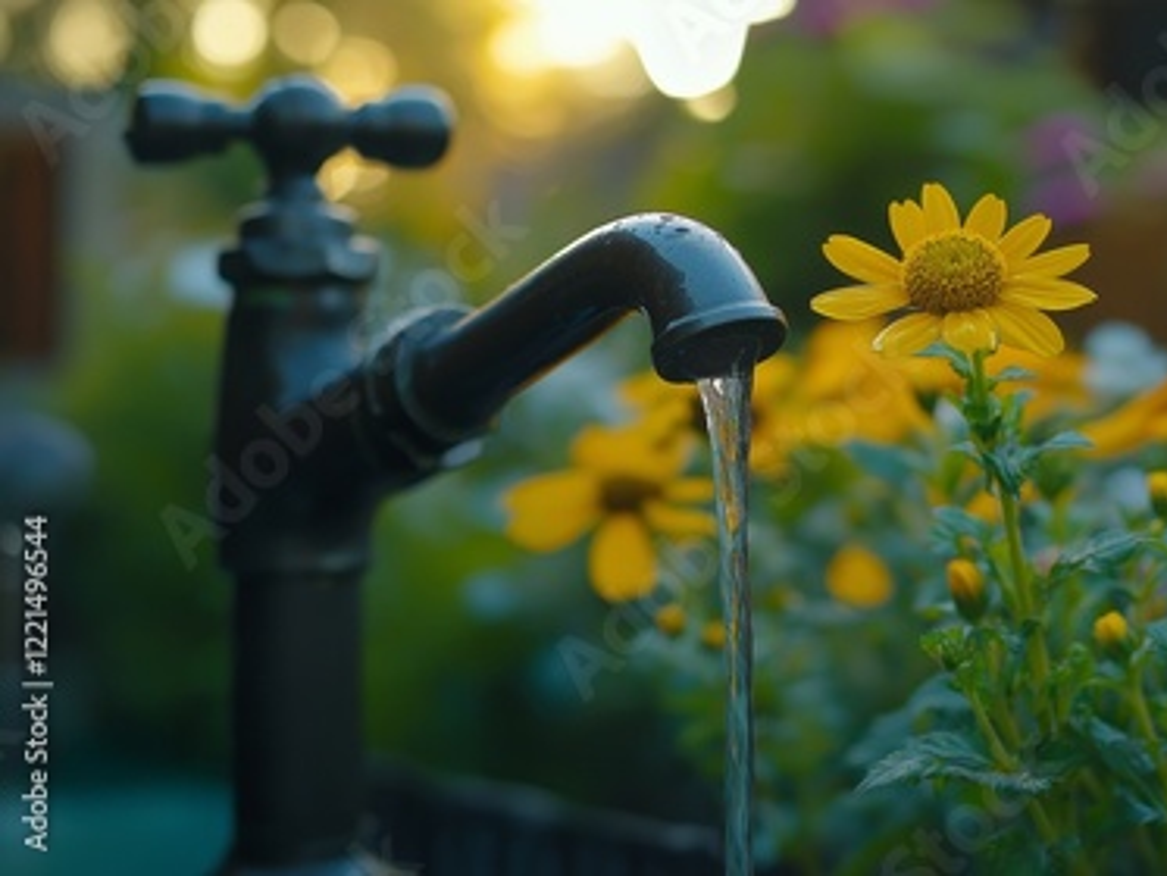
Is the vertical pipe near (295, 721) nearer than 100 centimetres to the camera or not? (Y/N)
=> Y
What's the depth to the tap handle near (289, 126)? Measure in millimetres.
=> roughly 695 millimetres
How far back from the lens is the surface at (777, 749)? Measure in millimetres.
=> roughly 773 millimetres
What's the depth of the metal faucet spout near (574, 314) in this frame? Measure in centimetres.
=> roughly 61.6 centimetres
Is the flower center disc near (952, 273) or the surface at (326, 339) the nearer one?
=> the flower center disc near (952, 273)
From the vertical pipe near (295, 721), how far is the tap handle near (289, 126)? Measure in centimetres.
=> roughly 14.6 centimetres
